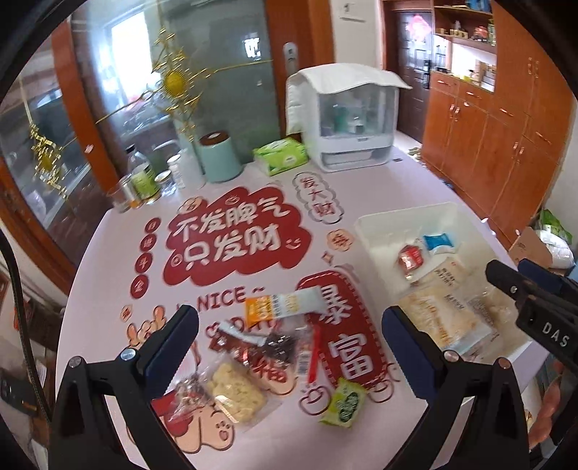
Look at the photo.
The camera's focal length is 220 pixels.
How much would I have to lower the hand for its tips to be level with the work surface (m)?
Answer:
0.194 m
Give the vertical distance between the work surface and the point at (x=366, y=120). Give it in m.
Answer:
0.142 m
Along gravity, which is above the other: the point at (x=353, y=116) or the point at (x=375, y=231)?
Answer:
the point at (x=353, y=116)
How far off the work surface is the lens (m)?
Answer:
0.314 m
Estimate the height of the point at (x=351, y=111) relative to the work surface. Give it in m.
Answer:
0.168 m
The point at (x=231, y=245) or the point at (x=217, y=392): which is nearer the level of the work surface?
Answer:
the point at (x=231, y=245)
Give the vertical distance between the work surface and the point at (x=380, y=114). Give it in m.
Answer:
0.162 m
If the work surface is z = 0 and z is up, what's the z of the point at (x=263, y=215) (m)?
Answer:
0.000 m
